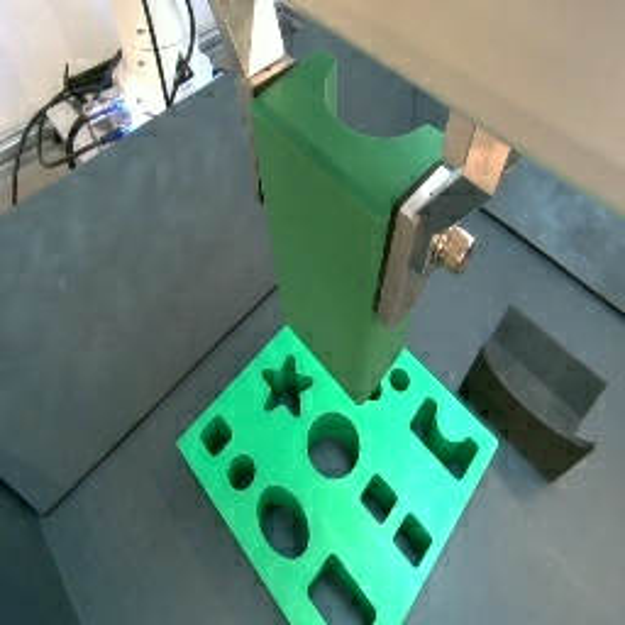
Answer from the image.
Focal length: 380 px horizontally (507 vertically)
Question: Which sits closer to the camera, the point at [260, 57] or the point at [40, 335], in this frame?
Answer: the point at [260, 57]

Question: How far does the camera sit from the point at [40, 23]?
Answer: 25.8 inches

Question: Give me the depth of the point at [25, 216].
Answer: 10.8 inches

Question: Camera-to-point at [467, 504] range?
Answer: 15.8 inches

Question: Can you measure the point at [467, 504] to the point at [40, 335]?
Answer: 16.7 inches

